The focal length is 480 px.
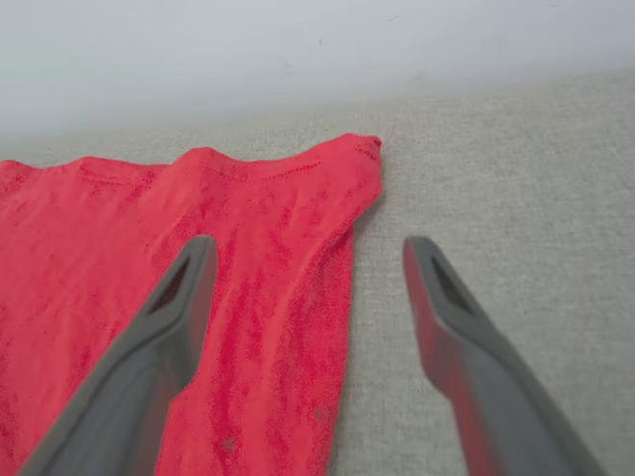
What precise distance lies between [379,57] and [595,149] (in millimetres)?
246

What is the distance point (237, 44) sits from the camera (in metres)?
0.444

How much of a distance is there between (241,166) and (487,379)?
23.7 cm

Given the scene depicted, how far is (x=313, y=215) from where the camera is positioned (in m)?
0.251

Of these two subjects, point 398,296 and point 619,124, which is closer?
point 398,296

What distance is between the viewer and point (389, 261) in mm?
222

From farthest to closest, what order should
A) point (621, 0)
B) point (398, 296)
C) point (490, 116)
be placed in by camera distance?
1. point (621, 0)
2. point (490, 116)
3. point (398, 296)

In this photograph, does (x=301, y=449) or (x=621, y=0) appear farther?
(x=621, y=0)

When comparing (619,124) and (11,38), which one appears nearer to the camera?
(619,124)

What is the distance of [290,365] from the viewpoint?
19.9 centimetres

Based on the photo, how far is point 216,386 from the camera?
0.646 ft

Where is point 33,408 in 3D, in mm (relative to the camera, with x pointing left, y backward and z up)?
(127, -207, -76)

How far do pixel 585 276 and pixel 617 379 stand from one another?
4.5 cm

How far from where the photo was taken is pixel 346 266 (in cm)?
22.5

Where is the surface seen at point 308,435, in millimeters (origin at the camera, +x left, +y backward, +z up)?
(4, -177, -74)

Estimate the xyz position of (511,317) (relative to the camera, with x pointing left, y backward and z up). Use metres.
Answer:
(-0.079, -0.195, -0.032)

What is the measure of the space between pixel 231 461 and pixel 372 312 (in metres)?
0.082

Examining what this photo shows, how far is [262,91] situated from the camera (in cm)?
48.3

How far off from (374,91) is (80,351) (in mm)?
363

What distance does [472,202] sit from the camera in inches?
9.34

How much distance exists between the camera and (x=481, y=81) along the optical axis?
45.2 cm

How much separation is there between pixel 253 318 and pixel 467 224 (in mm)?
111

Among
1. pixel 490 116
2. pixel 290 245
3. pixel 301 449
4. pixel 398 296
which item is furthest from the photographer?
pixel 490 116
